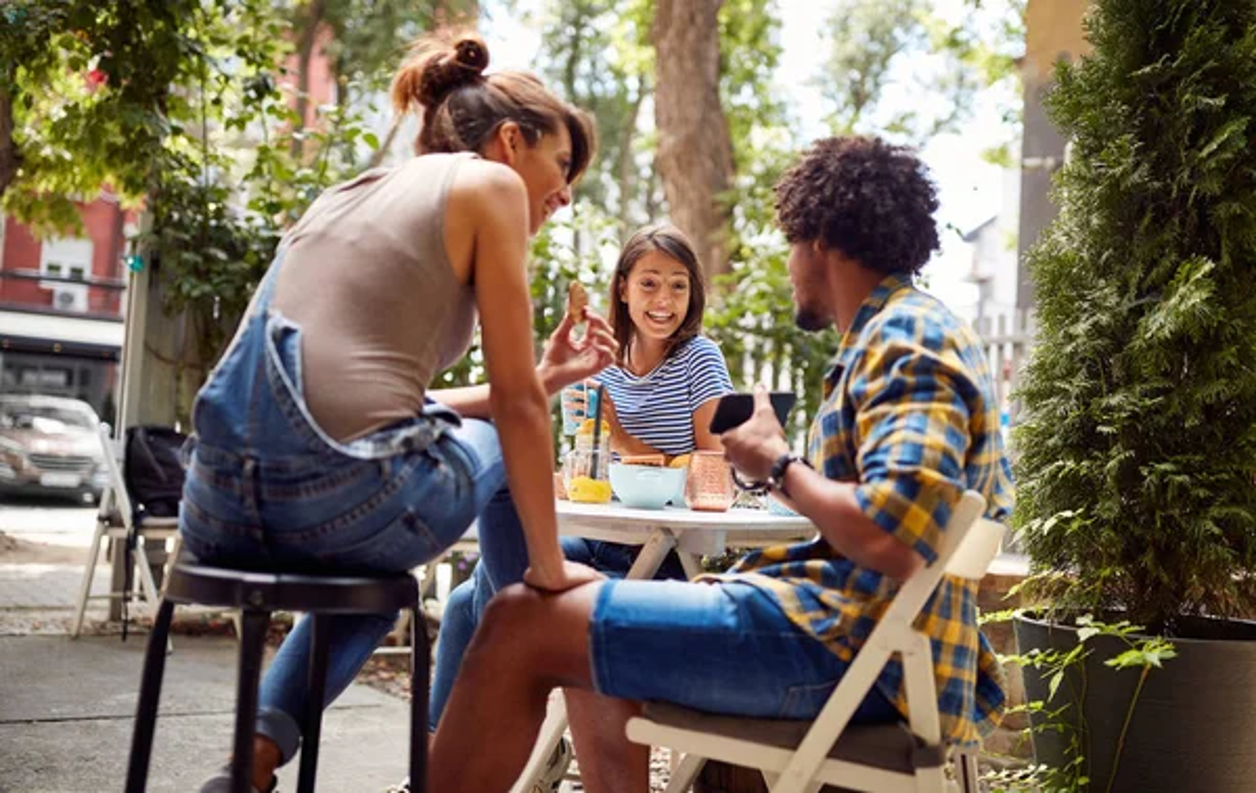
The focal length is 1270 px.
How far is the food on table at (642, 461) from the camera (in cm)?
323.8
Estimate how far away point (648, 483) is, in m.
2.994
